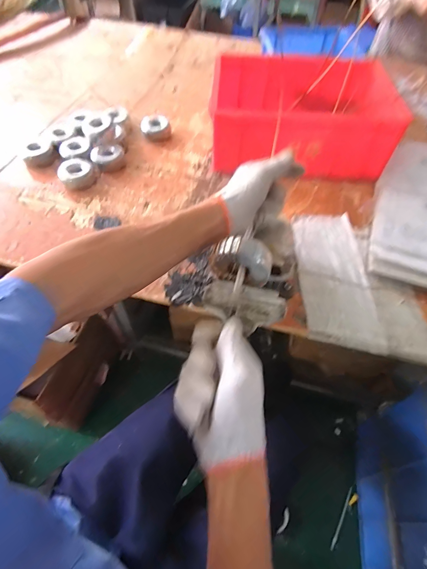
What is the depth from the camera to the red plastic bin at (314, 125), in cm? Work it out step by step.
Opposite edges: (209, 111), (411, 120)
Actual size across the line of sight ≈ 47.8 cm
Size in pixels = √((411 - 209)² + (120 - 111)²) = 202 px
Focal length ≈ 320 px
Depth = focal length × actual size / size in pixels = 320 × 47.8 / 202 = 75.7 cm
